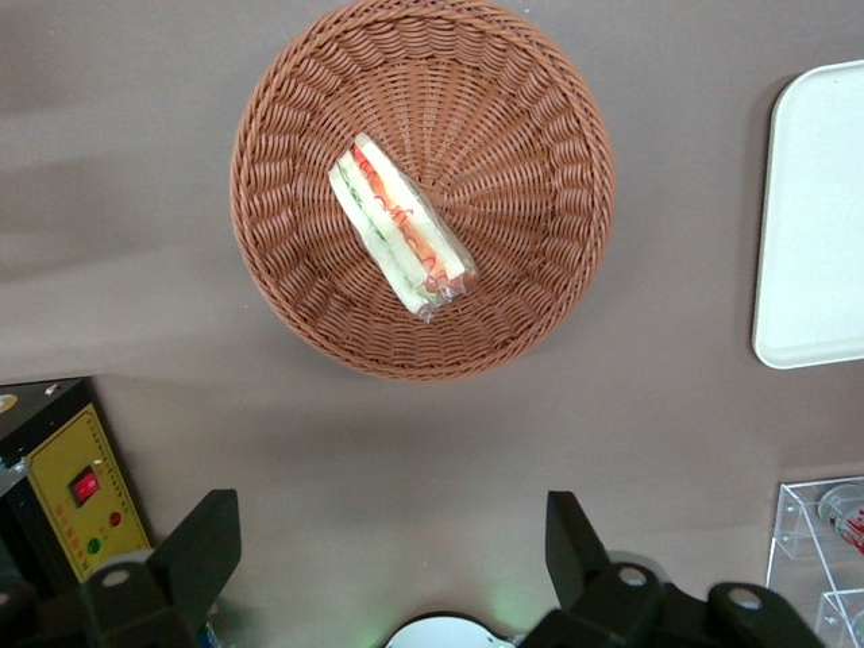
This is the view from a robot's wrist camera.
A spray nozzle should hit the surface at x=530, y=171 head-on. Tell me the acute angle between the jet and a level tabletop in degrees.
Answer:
84 deg.
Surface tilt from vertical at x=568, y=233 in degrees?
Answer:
28 deg.
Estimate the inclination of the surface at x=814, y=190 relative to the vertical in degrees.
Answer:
89 deg.
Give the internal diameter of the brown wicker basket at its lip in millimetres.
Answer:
274 millimeters.
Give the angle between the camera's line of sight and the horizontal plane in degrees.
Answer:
69 deg.
